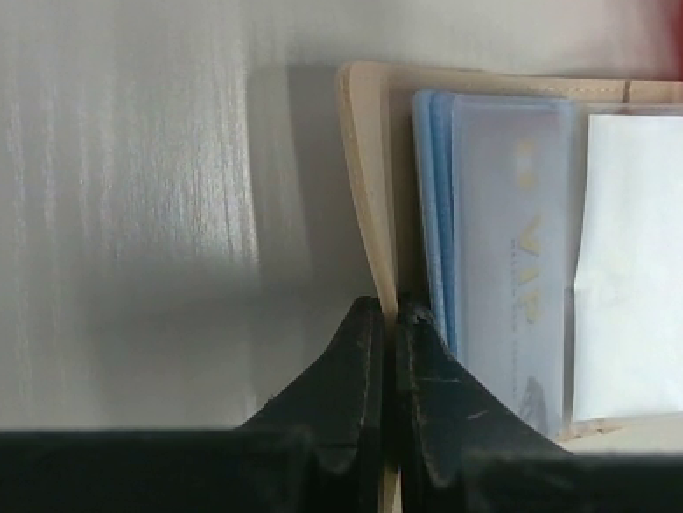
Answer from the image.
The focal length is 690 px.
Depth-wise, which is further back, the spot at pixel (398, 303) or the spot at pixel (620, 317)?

The spot at pixel (620, 317), it's more distant.

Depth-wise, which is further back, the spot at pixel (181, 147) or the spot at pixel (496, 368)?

The spot at pixel (496, 368), it's more distant.

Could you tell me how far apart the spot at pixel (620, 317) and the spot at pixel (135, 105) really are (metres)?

0.137 metres

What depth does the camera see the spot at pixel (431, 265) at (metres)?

0.135 metres from the camera.

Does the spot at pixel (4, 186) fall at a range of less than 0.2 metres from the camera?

yes

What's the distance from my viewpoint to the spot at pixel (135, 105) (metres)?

It's about 0.125 metres away.

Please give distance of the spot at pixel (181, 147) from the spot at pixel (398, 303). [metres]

It comes to 0.051 metres.

